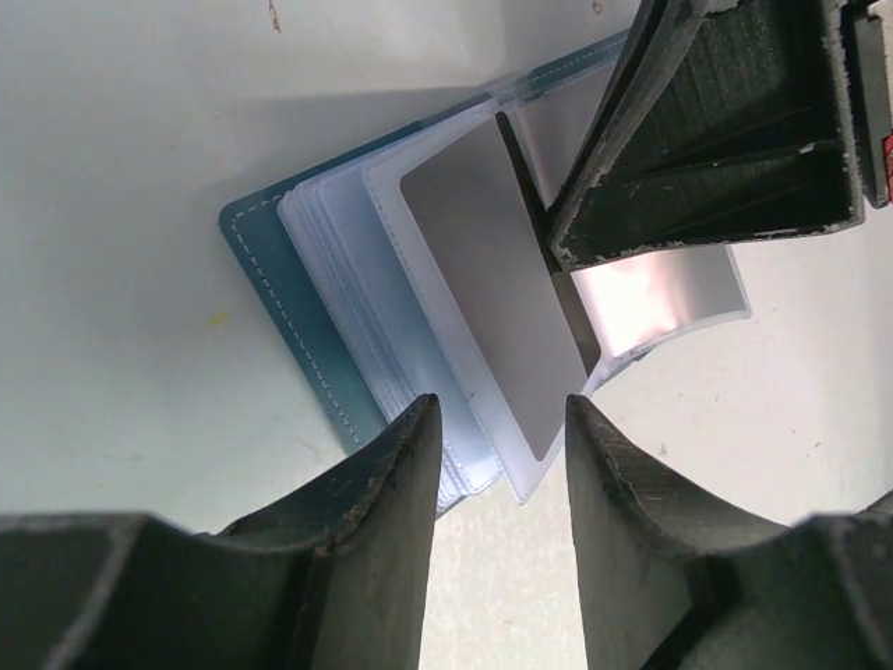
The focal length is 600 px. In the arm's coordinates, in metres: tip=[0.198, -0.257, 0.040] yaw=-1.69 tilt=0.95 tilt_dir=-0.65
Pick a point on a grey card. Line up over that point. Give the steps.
Grey card: at (486, 279)
Spot straight below the gripper: (493, 406)
Gap right in the image ≈ 0.002 m
Gap up in the image ≈ 0.031 m
Image right, in the arm's axes = (cos(yaw), sin(yaw)) = (cos(-1.69), sin(-1.69)) = (-0.119, -0.993)
Image up, in the arm's axes = (-sin(yaw), cos(yaw)) = (0.993, -0.119)
Move = gap right × image right + gap up × image up = 0.002 × (-0.119, -0.993) + 0.031 × (0.993, -0.119) = (0.031, -0.006) m
Target = tip + move = (0.198, -0.257) + (0.031, -0.006) = (0.229, -0.263) m
Distance to move = √(0.031² + (-0.006)²) = 0.032 m
Lined up before moving (within 0.02 m)? 0.032 ≥ 0.02, so no
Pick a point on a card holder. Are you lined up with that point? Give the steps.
Card holder: at (263, 265)
Spot straight below the gripper: (493, 406)
Gap right in the image ≈ -0.048 m
Gap up in the image ≈ 0.036 m
Image right, in the arm's axes = (cos(yaw), sin(yaw)) = (cos(-1.69), sin(-1.69)) = (-0.119, -0.993)
Image up, in the arm's axes = (-sin(yaw), cos(yaw)) = (0.993, -0.119)
Move = gap right × image right + gap up × image up = -0.048 × (-0.119, -0.993) + 0.036 × (0.993, -0.119) = (0.041, 0.043) m
Target = tip + move = (0.198, -0.257) + (0.041, 0.043) = (0.239, -0.214) m
Distance to move = √(0.041² + 0.043²) = 0.059 m
Lined up (within 0.02 m)? 0.059 ≥ 0.02, so no
